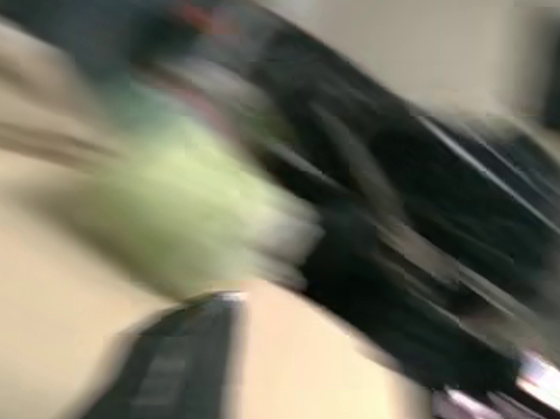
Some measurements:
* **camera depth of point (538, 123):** 22 centimeters.
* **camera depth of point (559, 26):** 22 centimeters.
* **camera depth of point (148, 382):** 7 centimeters.
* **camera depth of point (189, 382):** 8 centimeters.
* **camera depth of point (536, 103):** 23 centimeters.
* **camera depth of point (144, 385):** 7 centimeters.
